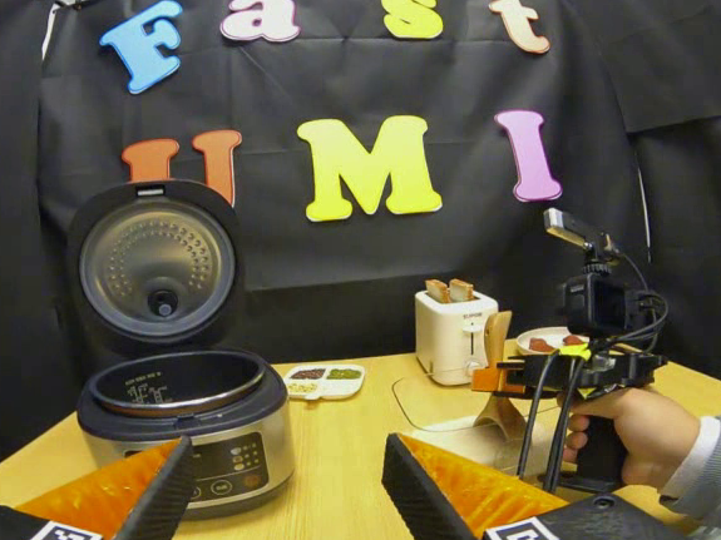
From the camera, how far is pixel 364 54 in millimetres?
987

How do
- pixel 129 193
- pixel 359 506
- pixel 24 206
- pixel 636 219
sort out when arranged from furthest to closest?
pixel 636 219
pixel 24 206
pixel 129 193
pixel 359 506

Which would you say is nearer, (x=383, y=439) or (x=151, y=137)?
(x=383, y=439)

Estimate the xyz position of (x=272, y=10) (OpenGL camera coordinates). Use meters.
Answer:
(-0.225, 0.880, -0.934)

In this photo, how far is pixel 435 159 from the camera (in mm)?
1023

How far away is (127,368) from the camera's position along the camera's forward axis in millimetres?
419

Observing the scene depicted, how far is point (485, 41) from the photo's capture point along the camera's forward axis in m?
1.031

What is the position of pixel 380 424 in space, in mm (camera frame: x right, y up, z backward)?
(36, -261, -560)

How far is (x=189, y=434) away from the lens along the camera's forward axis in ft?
0.935

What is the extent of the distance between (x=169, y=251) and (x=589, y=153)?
3.972 feet

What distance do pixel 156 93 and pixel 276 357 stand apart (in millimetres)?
886

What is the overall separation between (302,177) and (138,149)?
1.486ft

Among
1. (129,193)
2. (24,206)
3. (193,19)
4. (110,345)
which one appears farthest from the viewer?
(193,19)

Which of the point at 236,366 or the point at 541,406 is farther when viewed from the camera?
the point at 541,406

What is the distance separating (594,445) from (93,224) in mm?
559

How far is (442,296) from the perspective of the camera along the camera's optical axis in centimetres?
73.1

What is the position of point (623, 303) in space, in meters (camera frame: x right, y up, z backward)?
(0.227, -0.032, -0.286)

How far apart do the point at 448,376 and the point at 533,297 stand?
1.708ft

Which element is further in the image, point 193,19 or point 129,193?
point 193,19

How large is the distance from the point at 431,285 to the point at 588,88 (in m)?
1.009

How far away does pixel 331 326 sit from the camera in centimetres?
98.5

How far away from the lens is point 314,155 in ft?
3.214

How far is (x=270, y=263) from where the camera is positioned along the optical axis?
962mm
